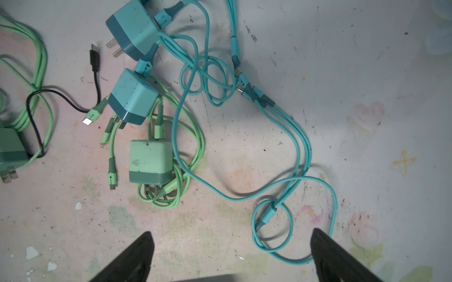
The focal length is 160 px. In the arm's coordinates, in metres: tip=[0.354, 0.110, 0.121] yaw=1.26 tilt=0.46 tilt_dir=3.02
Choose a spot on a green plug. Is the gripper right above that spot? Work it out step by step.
Green plug: at (94, 113)
Spot straight below the gripper: (236, 188)
Offset right in the picture ~ -0.180 m
Offset up in the picture ~ 0.091 m
Picture right, in the arm's axes = (cos(yaw), sin(yaw)) = (cos(1.26), sin(1.26)) = (0.306, 0.952)
Picture up, in the arm's axes = (-sin(yaw), cos(yaw)) = (-0.952, 0.306)
Move = offset right * picture right + offset up * picture up = -0.180 * (0.306, 0.952) + 0.091 * (-0.952, 0.306) = (-0.142, -0.144) m
Goal = tip + move = (0.354, 0.110) + (-0.142, -0.144) = (0.212, -0.034) m
Distance to move = sqrt((-0.142)**2 + (-0.144)**2) = 0.202 m
Lined up (within 0.02 m)? 0.202 >= 0.02, so no
